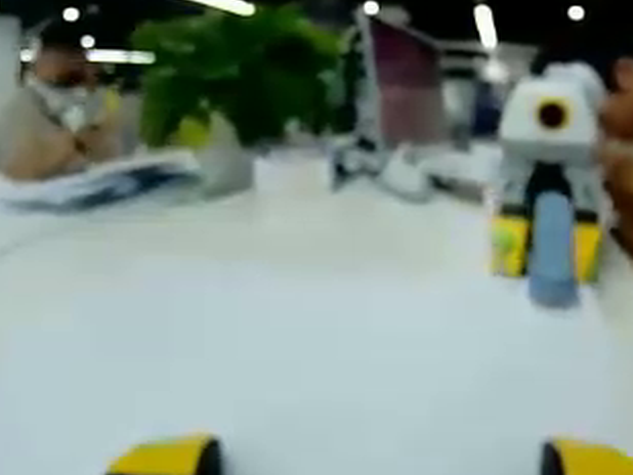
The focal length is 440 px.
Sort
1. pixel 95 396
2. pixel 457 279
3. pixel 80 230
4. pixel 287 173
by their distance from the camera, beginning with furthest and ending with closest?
pixel 287 173
pixel 80 230
pixel 457 279
pixel 95 396

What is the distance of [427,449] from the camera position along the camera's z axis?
12.1cm

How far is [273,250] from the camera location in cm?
32.8

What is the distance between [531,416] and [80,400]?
0.559 feet

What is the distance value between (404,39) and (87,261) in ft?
2.015

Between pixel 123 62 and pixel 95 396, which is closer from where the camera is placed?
pixel 95 396

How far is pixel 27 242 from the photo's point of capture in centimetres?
38.2

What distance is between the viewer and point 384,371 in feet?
0.548

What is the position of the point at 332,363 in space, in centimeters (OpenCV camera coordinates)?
(0.6, 5.2, 17.5)

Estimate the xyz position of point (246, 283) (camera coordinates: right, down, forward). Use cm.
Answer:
(-4.3, 2.8, 26.4)

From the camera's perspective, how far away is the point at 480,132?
5.286m

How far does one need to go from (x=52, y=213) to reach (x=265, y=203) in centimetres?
29.9

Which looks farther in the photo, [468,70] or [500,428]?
[468,70]

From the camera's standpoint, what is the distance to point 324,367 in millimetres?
173

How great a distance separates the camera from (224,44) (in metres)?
0.508

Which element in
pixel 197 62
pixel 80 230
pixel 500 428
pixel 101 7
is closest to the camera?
pixel 500 428

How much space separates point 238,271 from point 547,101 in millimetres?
245

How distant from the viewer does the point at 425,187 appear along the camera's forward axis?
480mm

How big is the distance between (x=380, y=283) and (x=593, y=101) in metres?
0.219

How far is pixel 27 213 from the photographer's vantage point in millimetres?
530

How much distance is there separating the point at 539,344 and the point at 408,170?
35.7 centimetres

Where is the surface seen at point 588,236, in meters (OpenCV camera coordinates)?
(0.164, -0.001, 0.228)
